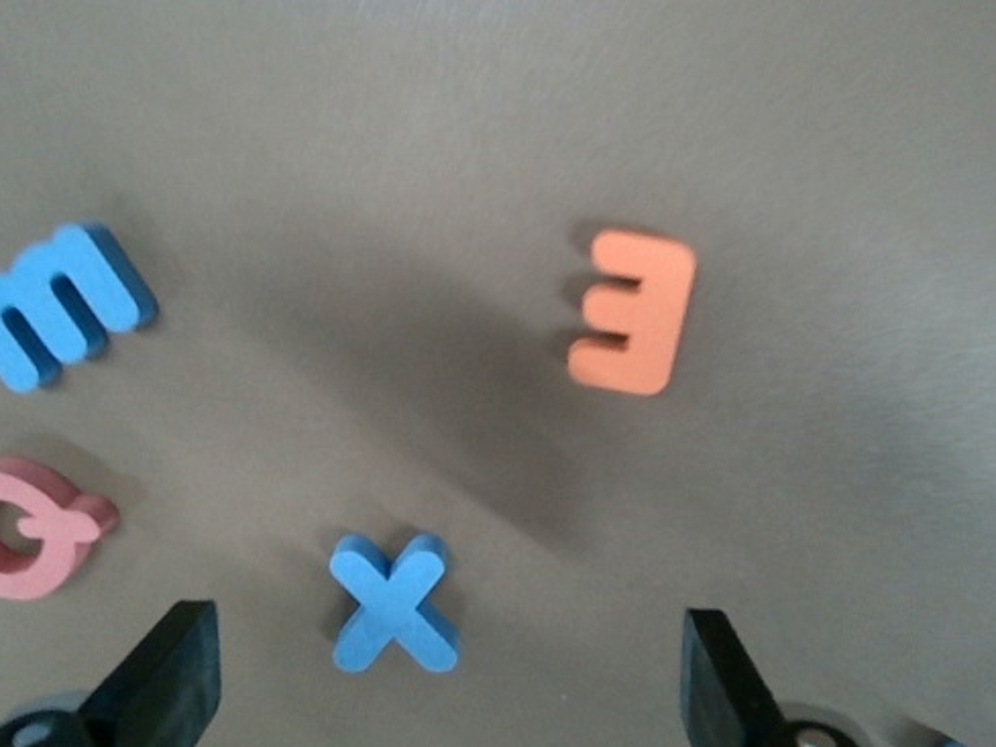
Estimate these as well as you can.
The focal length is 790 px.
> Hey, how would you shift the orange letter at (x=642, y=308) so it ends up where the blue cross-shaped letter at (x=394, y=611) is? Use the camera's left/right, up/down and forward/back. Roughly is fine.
Left 5cm, down 7cm, forward 2cm.
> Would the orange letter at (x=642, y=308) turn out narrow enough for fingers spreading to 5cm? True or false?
True.
